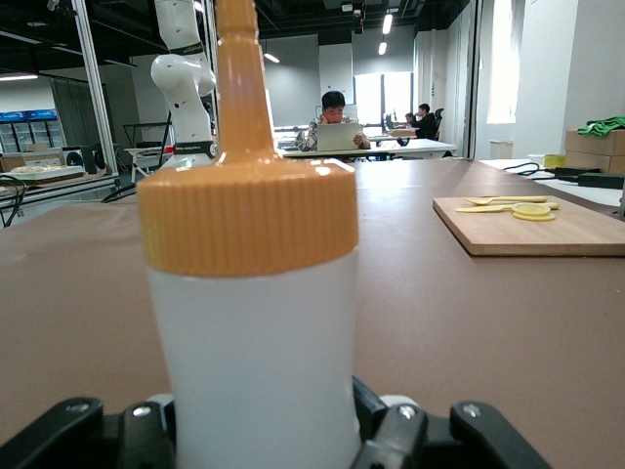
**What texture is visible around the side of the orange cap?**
Fine vertical ridges

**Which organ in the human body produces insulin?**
The pancreas

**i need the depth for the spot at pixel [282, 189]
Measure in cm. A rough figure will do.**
7 centimetres

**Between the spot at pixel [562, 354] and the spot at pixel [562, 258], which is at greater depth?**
the spot at pixel [562, 258]

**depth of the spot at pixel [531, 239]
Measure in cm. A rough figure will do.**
49 centimetres

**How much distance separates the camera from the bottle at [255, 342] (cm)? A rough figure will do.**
7 centimetres

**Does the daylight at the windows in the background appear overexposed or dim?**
Overexposed

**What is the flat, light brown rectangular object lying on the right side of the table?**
A cutting board

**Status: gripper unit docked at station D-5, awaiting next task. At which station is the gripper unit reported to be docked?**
D-5

